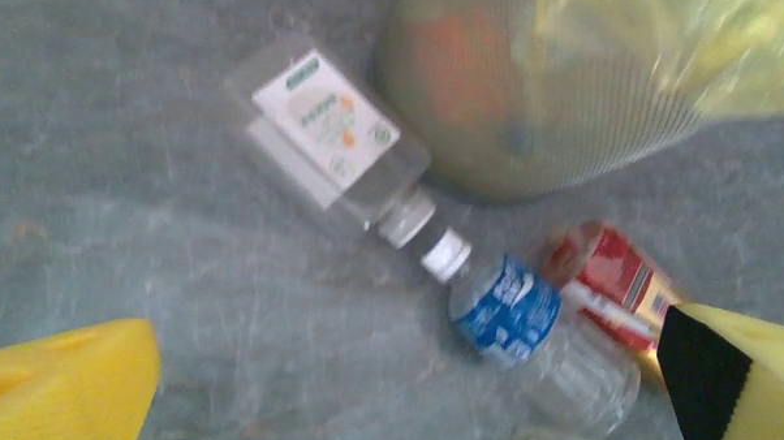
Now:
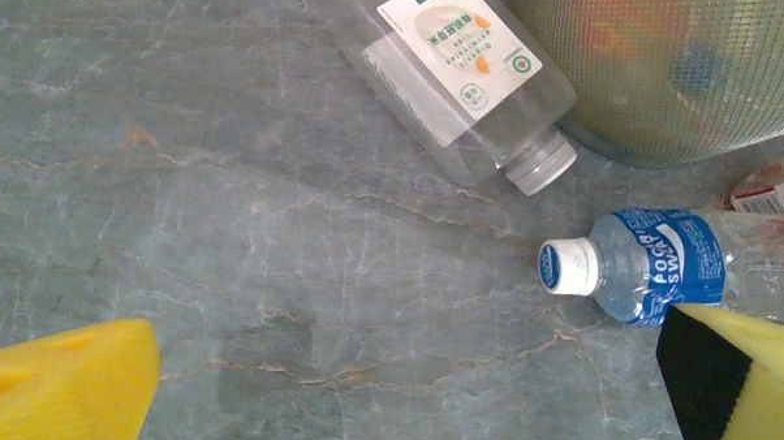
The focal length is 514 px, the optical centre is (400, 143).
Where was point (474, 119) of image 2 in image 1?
[343, 187]
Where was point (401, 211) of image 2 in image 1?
[288, 272]
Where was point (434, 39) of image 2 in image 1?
[304, 120]
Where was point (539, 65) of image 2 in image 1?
[397, 135]
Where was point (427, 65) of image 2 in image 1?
[300, 144]
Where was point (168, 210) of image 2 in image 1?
[61, 298]
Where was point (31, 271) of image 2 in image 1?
out of view
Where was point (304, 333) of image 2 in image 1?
[201, 398]
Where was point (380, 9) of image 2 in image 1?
[255, 95]
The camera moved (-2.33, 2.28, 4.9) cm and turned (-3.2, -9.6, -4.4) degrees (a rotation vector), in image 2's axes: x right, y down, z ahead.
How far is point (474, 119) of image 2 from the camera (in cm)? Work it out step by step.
Match in image 1: (343, 187)
Lens distortion: small
Without the rotation = (343, 187) rotated by (3.2, 9.6, 4.4) degrees = (427, 157)
Shift in x = 427 - 474 = -47 px
Pixels from centre = 427 - 400 = 27 px
Depth = (focal length × move right - pixels from centre × move ahead) / shift = (514 × (-2.33) - 27 × 4.9) / (-47) = (-1197.62 - 132.3) / (-47) = -1329.92 / (-47) = 28.3 cm
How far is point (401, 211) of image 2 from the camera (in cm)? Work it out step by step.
Match in image 1: (288, 272)
Lens distortion: small
Without the rotation = (288, 272) rotated by (3.2, 9.6, 4.4) degrees = (368, 234)
Shift in x = 368 - 401 = -33 px
Pixels from centre = 368 - 400 = -32 px
Depth = (focal length × move right - pixels from centre × move ahead) / shift = (514 × (-2.33) - (-32) × 4.9) / (-33) = (-1197.62 - (-156.8)) / (-33) = -1040.82 / (-33) = 31.5 cm
